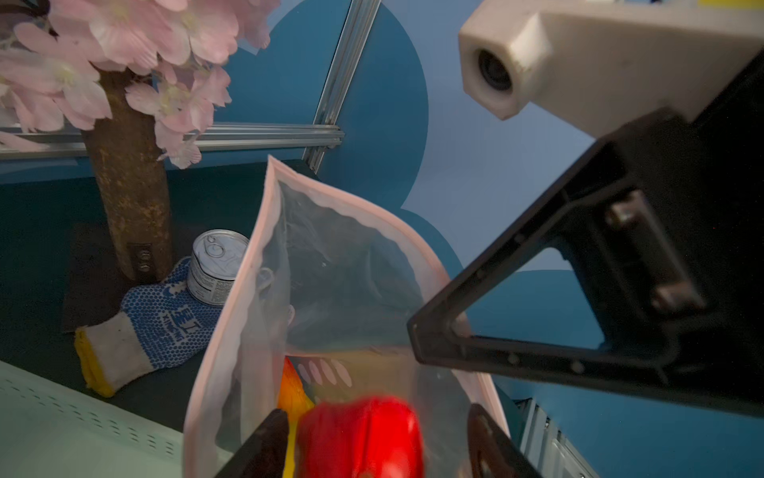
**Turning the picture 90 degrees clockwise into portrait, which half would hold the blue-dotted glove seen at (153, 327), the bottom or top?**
Top.

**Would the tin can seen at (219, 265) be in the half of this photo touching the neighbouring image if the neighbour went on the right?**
No.

